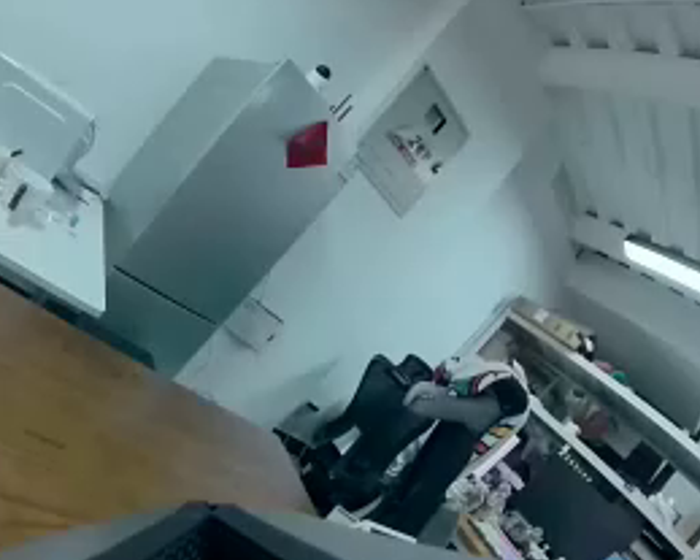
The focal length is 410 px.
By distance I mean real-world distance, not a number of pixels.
Pixel column 44, row 55 and pixel column 260, row 371 sit about 6ft from each other.
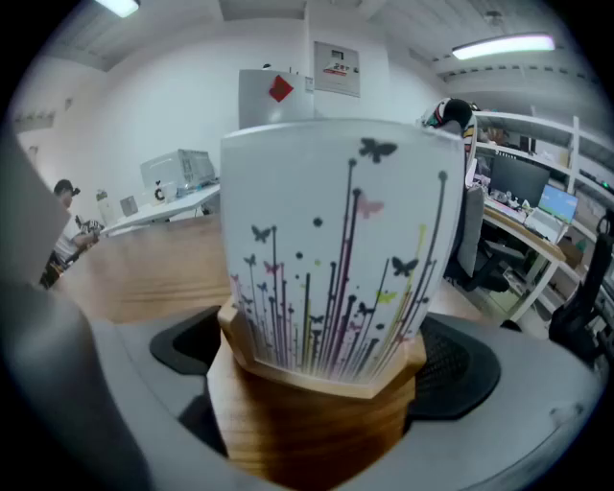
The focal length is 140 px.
Pixel column 364, row 112 and pixel column 207, row 268 sit about 6ft from each other.
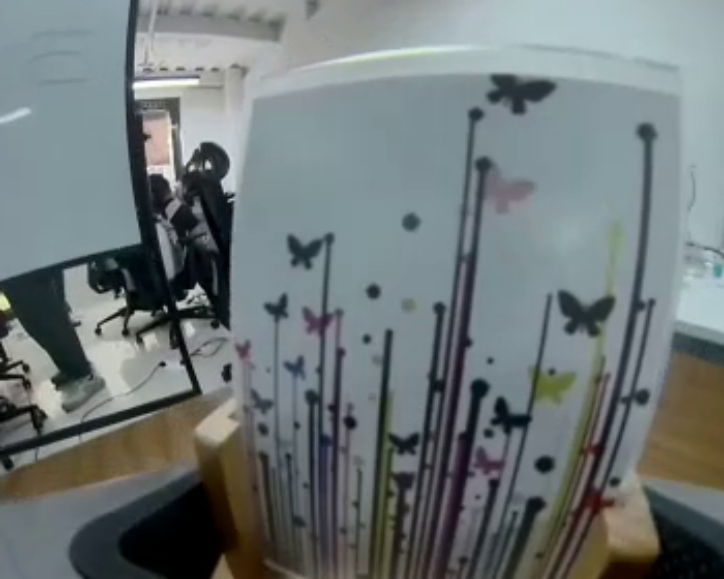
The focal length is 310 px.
Pixel column 238, row 236 and pixel column 691, row 298 sit about 2ft from each other.
